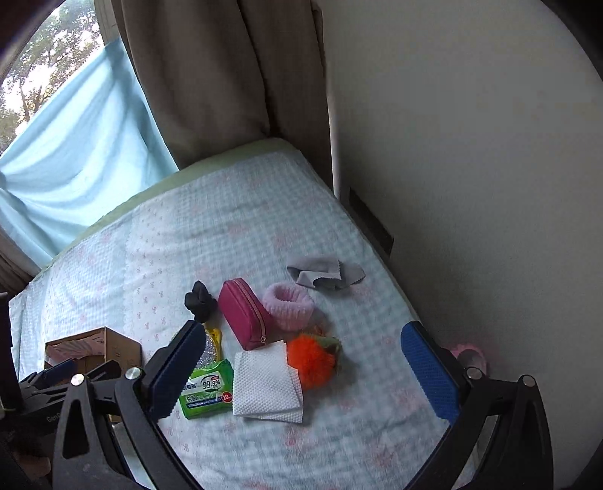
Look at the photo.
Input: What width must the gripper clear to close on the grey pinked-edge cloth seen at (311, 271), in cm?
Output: 5.3 cm wide.
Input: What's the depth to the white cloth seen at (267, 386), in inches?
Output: Approximately 11.1 in.
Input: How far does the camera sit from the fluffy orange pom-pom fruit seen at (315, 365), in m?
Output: The depth is 0.268 m.
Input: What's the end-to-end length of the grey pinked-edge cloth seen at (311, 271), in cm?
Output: Maybe 13.0 cm.
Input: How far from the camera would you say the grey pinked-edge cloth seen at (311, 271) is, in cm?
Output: 37.2 cm.
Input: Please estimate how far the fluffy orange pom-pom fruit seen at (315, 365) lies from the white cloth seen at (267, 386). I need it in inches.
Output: Around 3.1 in.
